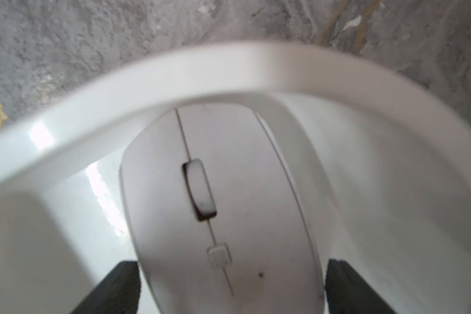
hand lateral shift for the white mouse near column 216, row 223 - 0.4 inches to the left.
